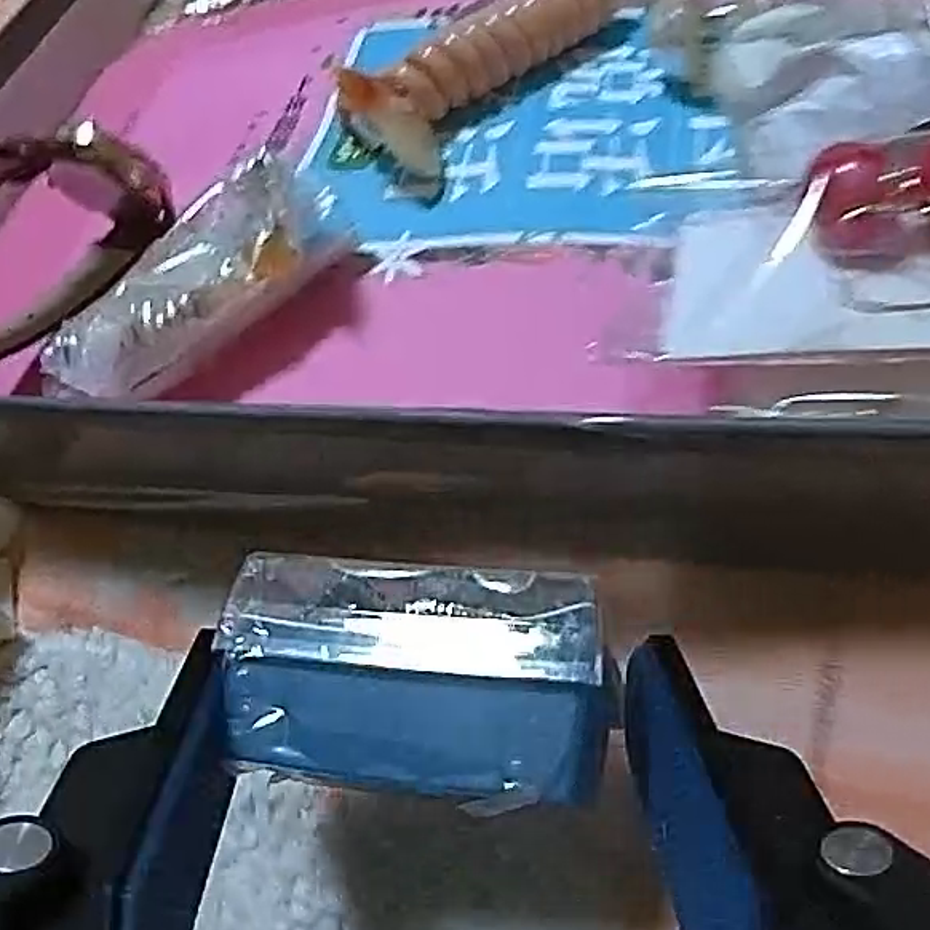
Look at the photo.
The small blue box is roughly 2.5 centimeters across.
